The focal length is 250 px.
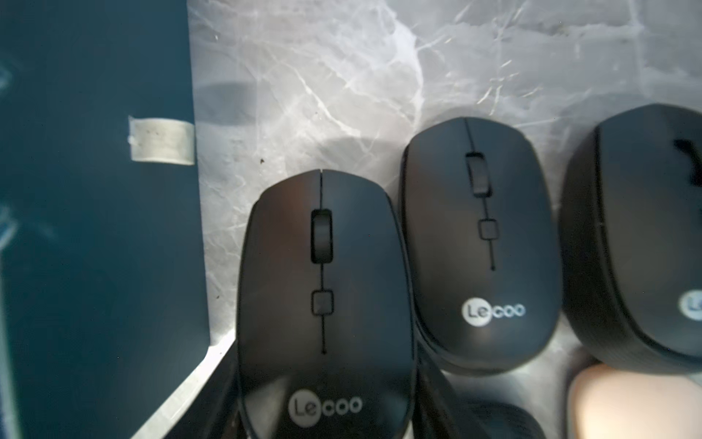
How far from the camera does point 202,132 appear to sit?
12.1 centimetres

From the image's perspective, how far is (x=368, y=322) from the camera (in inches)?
2.91

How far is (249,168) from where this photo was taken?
0.394 ft

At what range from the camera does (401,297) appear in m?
0.08

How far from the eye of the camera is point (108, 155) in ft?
0.25

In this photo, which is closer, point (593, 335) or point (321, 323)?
point (321, 323)

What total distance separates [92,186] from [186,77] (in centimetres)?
7.0

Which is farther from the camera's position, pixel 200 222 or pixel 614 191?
pixel 200 222

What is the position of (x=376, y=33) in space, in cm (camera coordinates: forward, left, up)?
(11.5, -1.5, 7.9)

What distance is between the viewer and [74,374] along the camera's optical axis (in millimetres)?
65

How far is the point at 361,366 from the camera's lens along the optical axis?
7.1 centimetres

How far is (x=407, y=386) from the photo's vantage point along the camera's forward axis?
0.07m

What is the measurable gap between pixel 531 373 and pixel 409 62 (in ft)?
0.48

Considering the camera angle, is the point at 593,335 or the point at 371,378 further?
the point at 593,335

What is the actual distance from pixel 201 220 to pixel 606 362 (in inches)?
7.39

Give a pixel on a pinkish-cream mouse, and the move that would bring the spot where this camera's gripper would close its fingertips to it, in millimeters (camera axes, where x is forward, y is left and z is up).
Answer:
[630,402], offset (3, -114, -19)

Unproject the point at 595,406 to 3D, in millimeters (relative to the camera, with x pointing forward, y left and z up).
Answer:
(100, -102, -73)

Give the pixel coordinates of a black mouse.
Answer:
(323, 289)

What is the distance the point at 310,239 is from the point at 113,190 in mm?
64
